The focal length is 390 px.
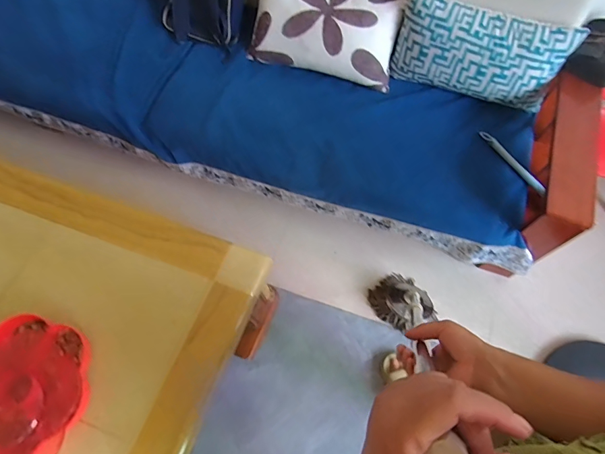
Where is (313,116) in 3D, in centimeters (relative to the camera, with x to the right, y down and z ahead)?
(3.8, -34.2, 117.5)

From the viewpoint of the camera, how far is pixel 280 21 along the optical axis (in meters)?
1.175

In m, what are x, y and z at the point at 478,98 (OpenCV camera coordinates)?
(0.550, -0.402, 1.134)

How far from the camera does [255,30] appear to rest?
1243 mm

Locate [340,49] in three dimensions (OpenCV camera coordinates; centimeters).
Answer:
(11.9, -54.5, 114.9)

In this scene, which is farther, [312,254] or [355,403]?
[312,254]

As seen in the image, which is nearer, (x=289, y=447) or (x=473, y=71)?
(x=473, y=71)

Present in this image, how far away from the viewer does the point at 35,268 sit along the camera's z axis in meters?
0.959

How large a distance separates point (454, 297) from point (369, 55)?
0.844m

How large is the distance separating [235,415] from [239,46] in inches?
47.00

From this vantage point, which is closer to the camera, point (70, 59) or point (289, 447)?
point (289, 447)

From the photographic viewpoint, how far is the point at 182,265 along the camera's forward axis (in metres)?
0.936

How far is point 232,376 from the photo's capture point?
4.237 ft

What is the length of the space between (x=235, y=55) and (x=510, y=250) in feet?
3.536

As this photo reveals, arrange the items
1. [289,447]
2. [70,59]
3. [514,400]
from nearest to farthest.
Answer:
[514,400]
[289,447]
[70,59]

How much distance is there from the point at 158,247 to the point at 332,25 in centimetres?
79.8

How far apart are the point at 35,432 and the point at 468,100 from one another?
1.331m

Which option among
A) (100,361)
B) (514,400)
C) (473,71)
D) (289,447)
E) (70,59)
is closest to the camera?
(514,400)

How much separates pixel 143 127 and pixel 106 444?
2.838ft

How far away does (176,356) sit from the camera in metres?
0.896

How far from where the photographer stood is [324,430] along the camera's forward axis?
122.0 cm

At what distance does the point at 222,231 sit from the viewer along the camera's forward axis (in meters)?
1.461

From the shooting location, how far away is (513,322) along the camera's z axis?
1.267 m
